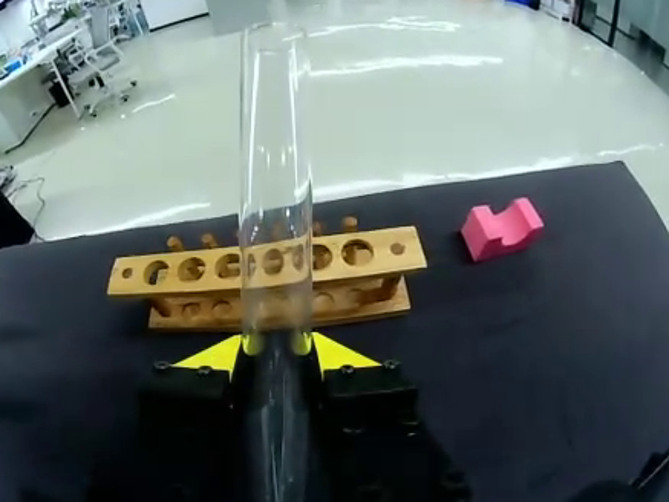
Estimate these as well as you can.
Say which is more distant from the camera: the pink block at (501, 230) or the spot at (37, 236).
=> the spot at (37, 236)
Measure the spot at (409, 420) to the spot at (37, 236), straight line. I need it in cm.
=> about 216.6 cm
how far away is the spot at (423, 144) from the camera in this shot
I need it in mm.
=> about 1696 mm
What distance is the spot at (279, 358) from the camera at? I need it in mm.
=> about 96 mm
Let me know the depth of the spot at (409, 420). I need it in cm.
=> about 7.4 cm
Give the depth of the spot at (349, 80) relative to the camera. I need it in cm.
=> about 213.1 cm
